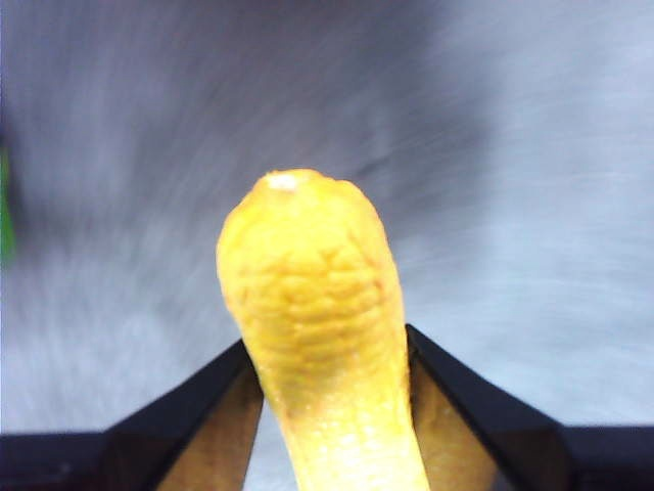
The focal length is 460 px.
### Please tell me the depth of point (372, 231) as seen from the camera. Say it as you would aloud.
ninety-seven millimetres

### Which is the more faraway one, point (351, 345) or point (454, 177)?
point (454, 177)

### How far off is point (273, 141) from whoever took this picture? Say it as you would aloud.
one hundred fifty-four millimetres

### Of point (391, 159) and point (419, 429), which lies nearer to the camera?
point (419, 429)

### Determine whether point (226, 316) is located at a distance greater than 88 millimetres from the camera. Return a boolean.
true

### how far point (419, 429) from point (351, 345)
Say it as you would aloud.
twenty-nine millimetres

